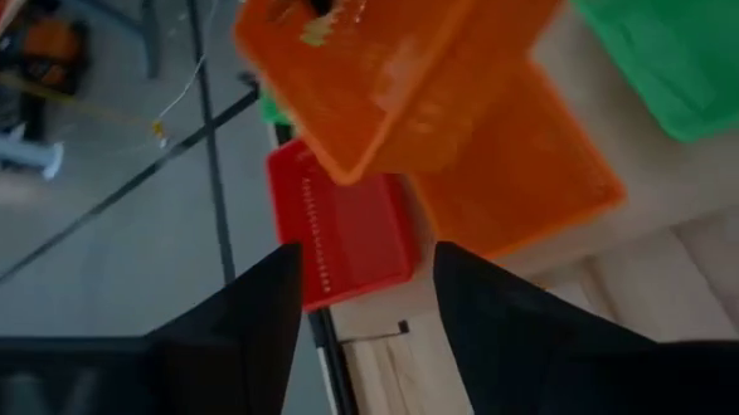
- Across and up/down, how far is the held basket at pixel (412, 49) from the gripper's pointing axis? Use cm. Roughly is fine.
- 3 cm to the right, 5 cm up
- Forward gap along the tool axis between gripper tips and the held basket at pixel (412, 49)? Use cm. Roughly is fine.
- About 15 cm
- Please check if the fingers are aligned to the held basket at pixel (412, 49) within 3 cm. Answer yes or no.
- No
